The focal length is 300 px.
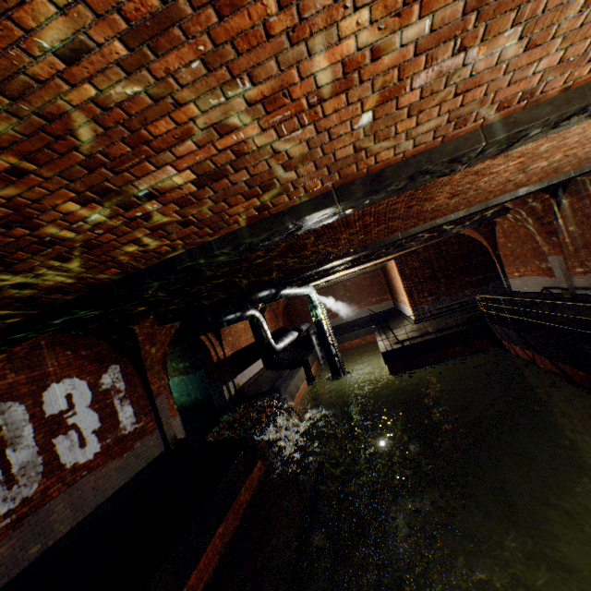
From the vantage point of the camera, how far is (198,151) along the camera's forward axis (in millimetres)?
1865

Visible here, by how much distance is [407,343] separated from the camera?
48.8 ft

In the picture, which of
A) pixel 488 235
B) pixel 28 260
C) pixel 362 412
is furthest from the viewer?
pixel 362 412

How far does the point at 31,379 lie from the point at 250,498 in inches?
246

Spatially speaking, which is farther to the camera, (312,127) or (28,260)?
(28,260)

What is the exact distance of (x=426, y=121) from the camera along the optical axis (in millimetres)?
2168

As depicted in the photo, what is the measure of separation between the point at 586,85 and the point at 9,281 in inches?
198

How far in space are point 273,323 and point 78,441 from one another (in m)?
16.3

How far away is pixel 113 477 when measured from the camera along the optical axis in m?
7.22

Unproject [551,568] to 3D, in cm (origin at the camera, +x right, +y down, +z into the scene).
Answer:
(678, 722, 782)

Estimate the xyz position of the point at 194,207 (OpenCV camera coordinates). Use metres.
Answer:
(-0.82, -0.71, 2.39)

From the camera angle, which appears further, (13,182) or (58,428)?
(58,428)

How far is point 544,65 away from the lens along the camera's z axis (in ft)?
6.44

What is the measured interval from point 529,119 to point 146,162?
9.40 feet

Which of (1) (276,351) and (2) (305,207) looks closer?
(2) (305,207)

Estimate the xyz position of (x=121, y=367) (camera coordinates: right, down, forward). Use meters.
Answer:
(-4.99, 2.08, 8.48)

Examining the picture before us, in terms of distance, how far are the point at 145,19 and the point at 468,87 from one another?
6.40 feet

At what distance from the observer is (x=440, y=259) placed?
16234mm

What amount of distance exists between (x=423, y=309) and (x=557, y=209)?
7551 millimetres

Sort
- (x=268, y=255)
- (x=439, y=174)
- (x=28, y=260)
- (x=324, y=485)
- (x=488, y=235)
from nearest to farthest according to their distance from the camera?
(x=28, y=260)
(x=439, y=174)
(x=268, y=255)
(x=324, y=485)
(x=488, y=235)

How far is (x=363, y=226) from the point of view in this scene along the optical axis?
633 centimetres

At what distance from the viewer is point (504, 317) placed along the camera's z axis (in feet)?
44.6

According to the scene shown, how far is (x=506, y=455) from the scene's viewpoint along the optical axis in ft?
39.7
